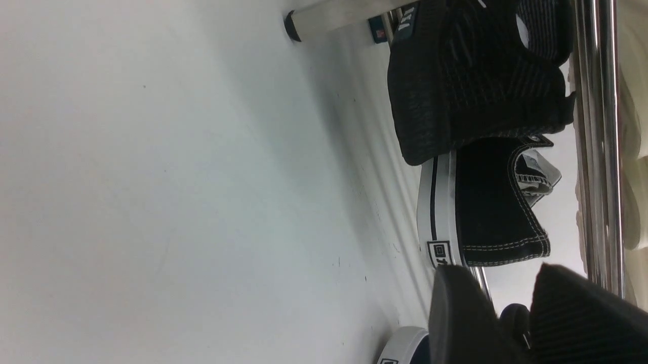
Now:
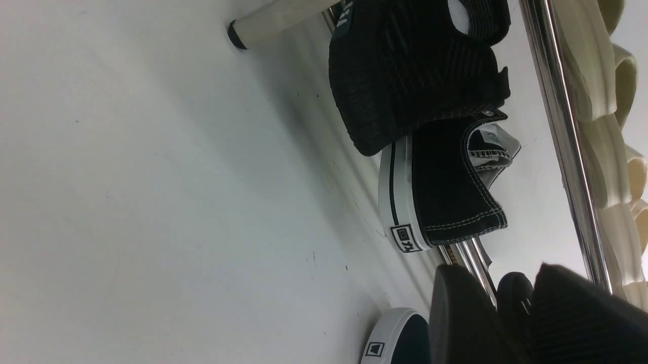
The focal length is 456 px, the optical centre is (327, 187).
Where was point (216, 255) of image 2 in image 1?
[255, 246]
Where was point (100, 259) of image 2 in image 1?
[152, 233]
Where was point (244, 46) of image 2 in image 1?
[298, 38]
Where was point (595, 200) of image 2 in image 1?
[624, 239]
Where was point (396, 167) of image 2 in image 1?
[438, 180]
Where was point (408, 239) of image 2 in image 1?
[444, 257]
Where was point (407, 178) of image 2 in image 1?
[450, 194]
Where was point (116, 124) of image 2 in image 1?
[178, 95]
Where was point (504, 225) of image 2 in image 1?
[546, 254]
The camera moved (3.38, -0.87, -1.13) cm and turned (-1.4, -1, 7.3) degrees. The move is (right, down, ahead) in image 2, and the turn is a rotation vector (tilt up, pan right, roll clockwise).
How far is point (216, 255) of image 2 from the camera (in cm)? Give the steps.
Match in image 1: (255, 246)
Lens distortion: small
Corrected for the turn = (255, 246) rotated by (1.4, 1, -7.3) degrees = (271, 243)
Disparity in x = 271 − 216 = 55 px
Pixels from centre = 271 − 327 = -56 px
Depth = (focal length × move right − pixels from centre × move ahead) ÷ disparity = (456 × 3.38 − (-56) × (-1.13)) ÷ 55 = (1541.28 − 63.28) ÷ 55 = 1478 ÷ 55 = 26.9 cm
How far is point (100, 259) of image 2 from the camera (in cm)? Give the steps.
Match in image 1: (152, 233)
Lens distortion: small
Corrected for the turn = (152, 233) rotated by (1.4, 1, -7.3) degrees = (168, 243)
Disparity in x = 168 − 100 = 68 px
Pixels from centre = 168 − 327 = -159 px
Depth = (focal length × move right − pixels from centre × move ahead) ÷ disparity = (456 × 3.38 − (-159) × (-1.13)) ÷ 68 = (1541.28 − 179.67) ÷ 68 = 1361.61 ÷ 68 = 20.0 cm
